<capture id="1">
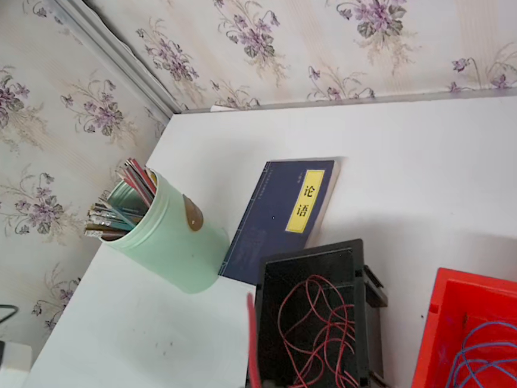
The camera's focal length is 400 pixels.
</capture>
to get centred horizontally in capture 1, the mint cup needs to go right.
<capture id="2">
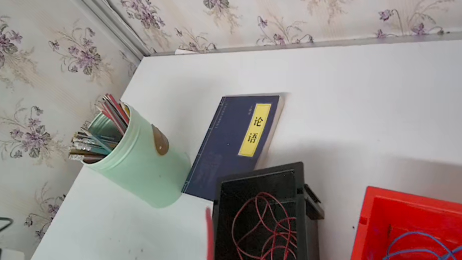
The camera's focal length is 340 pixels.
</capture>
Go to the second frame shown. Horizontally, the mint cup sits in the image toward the left.
